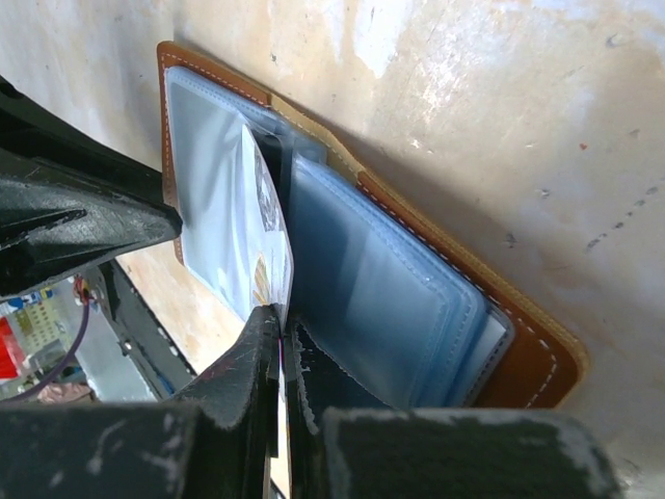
| the spot at pixel (594, 241) vs the spot at pixel (104, 113) closest | The spot at pixel (594, 241). |
| the spot at pixel (273, 358) to the spot at pixel (594, 241) dist | 67 millimeters. |
| distance camera to the spot at pixel (273, 358) | 100 millimeters. |
| the spot at pixel (129, 317) vs the spot at pixel (644, 188) depth delta | 293 millimeters. |
